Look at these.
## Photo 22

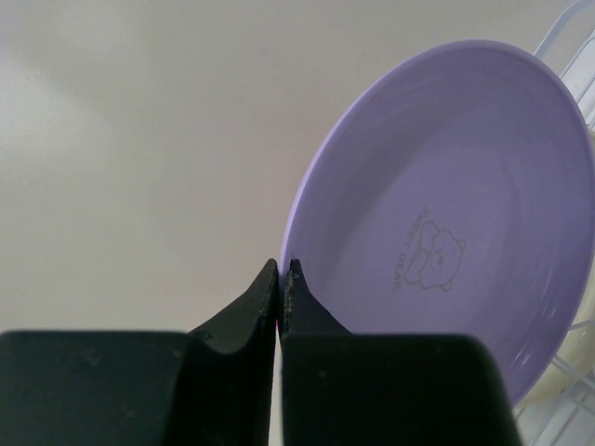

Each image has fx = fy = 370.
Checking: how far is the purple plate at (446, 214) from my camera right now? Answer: 18.3 cm
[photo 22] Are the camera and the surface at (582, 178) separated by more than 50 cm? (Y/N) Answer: N
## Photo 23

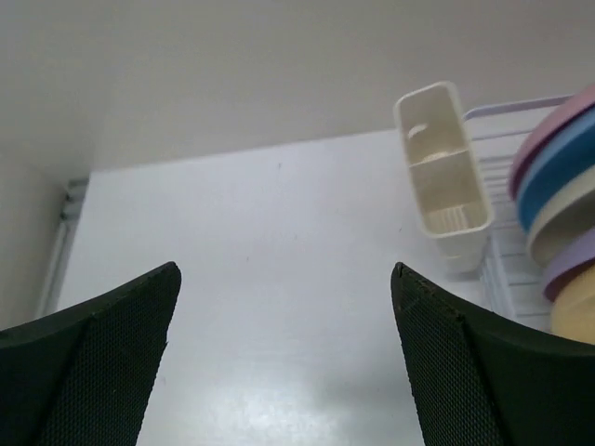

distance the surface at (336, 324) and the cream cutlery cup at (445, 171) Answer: 18.1 cm
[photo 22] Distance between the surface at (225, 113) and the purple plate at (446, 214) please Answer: 23.9 cm
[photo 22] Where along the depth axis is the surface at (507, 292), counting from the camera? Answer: 21.1 cm
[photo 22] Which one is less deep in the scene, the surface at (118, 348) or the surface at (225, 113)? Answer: The surface at (118, 348)
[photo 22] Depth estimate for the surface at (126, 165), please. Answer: 32.7 cm
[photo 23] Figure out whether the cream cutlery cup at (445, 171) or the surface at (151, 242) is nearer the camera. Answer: The cream cutlery cup at (445, 171)
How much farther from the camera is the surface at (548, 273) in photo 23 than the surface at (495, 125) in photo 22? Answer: 8.5 cm
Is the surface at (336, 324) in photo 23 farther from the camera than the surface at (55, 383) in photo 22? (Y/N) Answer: Y
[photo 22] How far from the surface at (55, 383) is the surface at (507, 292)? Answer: 23.1 cm
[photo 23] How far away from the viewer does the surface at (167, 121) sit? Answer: 43.2 cm
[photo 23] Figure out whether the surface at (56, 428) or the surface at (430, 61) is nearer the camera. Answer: The surface at (56, 428)
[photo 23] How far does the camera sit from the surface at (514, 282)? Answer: 34.6 cm
